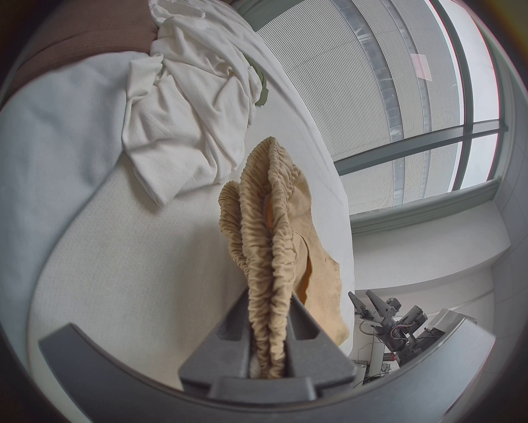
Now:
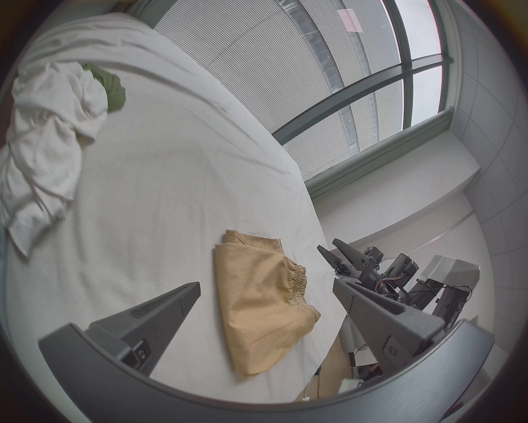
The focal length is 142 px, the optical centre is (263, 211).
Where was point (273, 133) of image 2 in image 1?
[334, 162]
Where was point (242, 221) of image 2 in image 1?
[322, 239]
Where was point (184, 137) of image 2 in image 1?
[297, 152]
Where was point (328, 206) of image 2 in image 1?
[365, 246]
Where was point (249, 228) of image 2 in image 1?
[325, 246]
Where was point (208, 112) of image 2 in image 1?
[306, 133]
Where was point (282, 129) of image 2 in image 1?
[341, 162]
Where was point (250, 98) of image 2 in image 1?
[323, 124]
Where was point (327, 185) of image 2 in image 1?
[368, 225]
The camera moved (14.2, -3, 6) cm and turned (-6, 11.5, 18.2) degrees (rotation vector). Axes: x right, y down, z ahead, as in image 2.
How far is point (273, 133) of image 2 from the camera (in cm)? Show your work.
In image 1: (334, 162)
Lens distortion: too large to triangulate
Estimated depth ≈ 129.3 cm
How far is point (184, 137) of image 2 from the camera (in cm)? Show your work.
In image 1: (297, 152)
Lens distortion: too large to triangulate
Estimated depth ≈ 27.6 cm
